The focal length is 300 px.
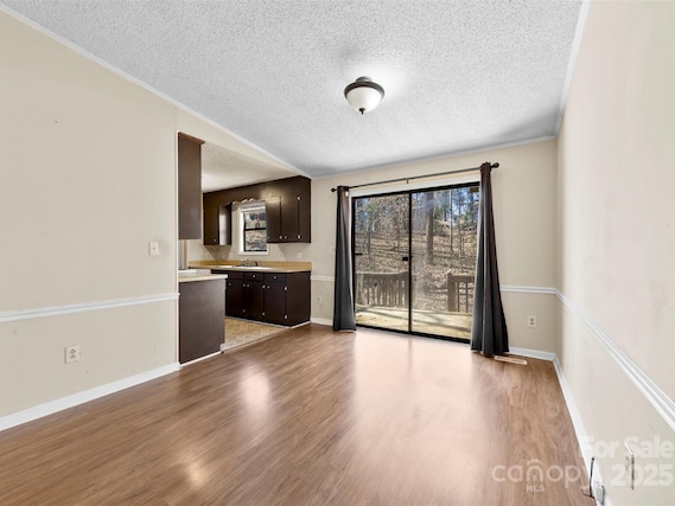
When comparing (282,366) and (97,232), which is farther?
(282,366)

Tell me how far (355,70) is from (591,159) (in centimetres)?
160

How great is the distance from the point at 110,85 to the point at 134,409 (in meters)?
2.53

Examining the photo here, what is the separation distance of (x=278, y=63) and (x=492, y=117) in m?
2.08

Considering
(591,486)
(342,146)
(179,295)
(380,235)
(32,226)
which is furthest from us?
(380,235)

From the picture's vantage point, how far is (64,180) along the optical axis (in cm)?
208

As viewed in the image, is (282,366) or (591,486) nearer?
(591,486)

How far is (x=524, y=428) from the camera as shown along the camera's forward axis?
2017 mm

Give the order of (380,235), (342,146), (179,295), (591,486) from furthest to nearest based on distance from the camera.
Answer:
1. (380,235)
2. (342,146)
3. (179,295)
4. (591,486)

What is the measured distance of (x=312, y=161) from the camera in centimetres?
428

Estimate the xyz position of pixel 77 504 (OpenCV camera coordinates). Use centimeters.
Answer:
(-117, 113, 129)

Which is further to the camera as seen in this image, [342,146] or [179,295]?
[342,146]

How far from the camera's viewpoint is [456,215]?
4.03m

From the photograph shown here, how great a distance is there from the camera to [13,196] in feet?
6.09

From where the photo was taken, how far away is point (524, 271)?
3.53 meters

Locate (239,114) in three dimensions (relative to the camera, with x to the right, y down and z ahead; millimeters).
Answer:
(-994, -1387, 2966)

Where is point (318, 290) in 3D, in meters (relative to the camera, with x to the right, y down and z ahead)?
(-0.33, 0.62, 4.93)

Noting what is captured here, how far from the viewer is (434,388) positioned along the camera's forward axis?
2.60 meters

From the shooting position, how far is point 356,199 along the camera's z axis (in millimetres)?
4730

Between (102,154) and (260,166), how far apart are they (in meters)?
2.14

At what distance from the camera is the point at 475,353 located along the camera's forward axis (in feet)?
11.6

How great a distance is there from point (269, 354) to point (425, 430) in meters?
1.90

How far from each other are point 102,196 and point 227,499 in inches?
90.3
